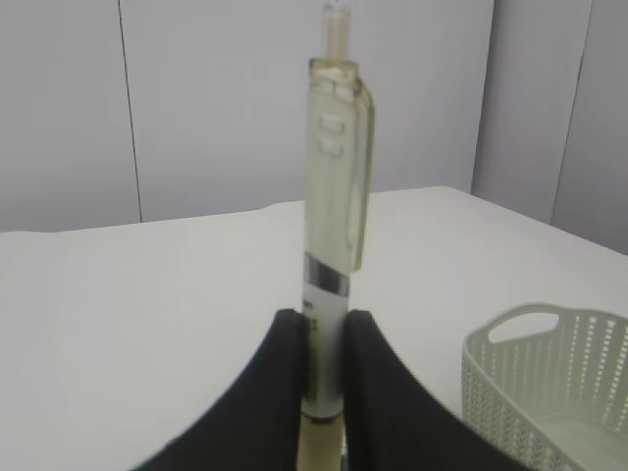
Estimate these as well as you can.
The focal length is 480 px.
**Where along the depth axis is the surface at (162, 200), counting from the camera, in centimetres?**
Around 92.0 centimetres.

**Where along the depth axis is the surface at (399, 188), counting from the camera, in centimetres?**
Around 111.1 centimetres.

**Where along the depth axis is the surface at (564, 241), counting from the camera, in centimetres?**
Around 74.8 centimetres.

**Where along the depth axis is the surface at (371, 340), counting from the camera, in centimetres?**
Around 10.1 centimetres.

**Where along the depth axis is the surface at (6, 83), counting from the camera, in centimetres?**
Around 76.2 centimetres.

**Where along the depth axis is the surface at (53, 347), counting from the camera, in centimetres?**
Around 44.9 centimetres.

